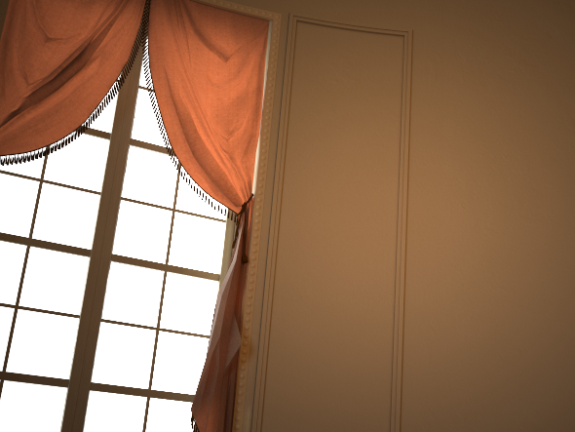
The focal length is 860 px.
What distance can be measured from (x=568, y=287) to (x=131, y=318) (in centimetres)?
216

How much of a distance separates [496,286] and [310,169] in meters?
1.13

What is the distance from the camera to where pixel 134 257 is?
4354 mm

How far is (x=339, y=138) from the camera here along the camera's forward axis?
15.1ft

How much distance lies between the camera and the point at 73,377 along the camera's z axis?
4052 millimetres

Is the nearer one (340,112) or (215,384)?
(215,384)

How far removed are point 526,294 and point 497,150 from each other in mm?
811

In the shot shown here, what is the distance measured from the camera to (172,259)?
4.43 metres

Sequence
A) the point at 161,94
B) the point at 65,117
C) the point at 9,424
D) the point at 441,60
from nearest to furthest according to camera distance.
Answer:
1. the point at 9,424
2. the point at 65,117
3. the point at 161,94
4. the point at 441,60

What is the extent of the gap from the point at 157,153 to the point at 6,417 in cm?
147

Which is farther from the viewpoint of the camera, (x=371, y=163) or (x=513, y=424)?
(x=371, y=163)

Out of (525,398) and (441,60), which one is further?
(441,60)

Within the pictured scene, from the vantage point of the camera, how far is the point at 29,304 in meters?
4.08

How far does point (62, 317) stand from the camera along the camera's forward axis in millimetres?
4128

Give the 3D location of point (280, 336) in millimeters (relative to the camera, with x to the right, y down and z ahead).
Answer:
(-33, 584, 4206)

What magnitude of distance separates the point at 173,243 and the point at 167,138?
527 mm

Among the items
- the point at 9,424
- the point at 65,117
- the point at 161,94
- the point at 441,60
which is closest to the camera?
the point at 9,424

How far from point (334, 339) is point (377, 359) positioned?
0.23 meters

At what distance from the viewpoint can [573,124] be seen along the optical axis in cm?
452

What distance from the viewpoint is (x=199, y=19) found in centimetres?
465

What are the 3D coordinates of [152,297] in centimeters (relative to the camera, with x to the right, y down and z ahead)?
(-66, 40, 433)

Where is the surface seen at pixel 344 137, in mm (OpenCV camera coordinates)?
(305, -417, 4612)

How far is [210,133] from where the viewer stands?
4494mm
